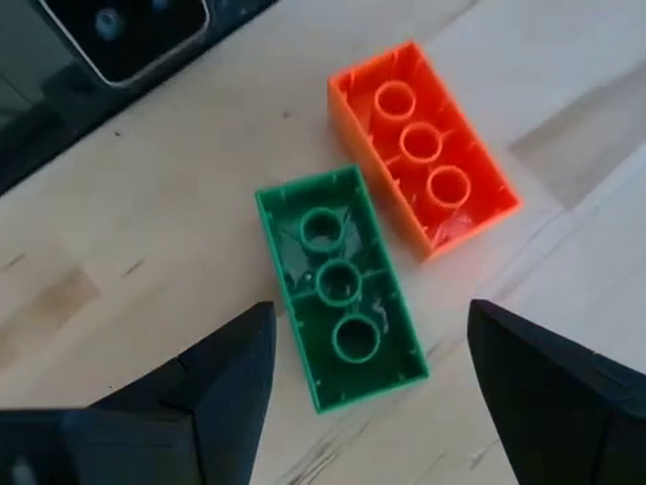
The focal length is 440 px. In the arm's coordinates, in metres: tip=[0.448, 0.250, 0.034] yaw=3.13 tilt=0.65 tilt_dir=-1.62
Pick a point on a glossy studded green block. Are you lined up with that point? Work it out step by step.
Glossy studded green block: pixel (361, 354)
Where the gripper would land if lowered vertically: (369, 324)
Offset right in the picture ≈ -0.003 m
Offset up in the picture ≈ -0.008 m
Picture right, in the arm's axes = (cos(yaw), sin(yaw)) = (cos(3.13), sin(3.13)) = (-1.000, 0.012)
Picture up, in the arm's axes = (-sin(yaw), cos(yaw)) = (-0.012, -1.000)
Move = offset right × picture right + offset up × picture up = -0.003 × (-1.000, 0.012) + (-0.008) × (-0.012, -1.000) = (0.003, 0.008) m
New position = tip + move = (0.448, 0.250) + (0.003, 0.008) = (0.451, 0.258) m
Distance to move = √(0.003² + 0.008²) = 0.009 m
Lined up (within 0.02 m)? 0.009 < 0.02, so yes
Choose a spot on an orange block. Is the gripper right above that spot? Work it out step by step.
Orange block: pixel (432, 173)
Where the gripper would land if lowered vertically: (369, 324)
Offset right in the picture ≈ 0.018 m
Offset up in the picture ≈ 0.044 m
Picture right, in the arm's axes = (cos(yaw), sin(yaw)) = (cos(3.13), sin(3.13)) = (-1.000, 0.012)
Picture up, in the arm's axes = (-sin(yaw), cos(yaw)) = (-0.012, -1.000)
Move = offset right × picture right + offset up × picture up = 0.018 × (-1.000, 0.012) + 0.044 × (-0.012, -1.000) = (-0.019, -0.044) m
New position = tip + move = (0.448, 0.250) + (-0.019, -0.044) = (0.429, 0.206) m
Distance to move = √((-0.019)² + (-0.044)²) = 0.048 m
Lined up (within 0.02 m)? 0.048 ≥ 0.02, so no
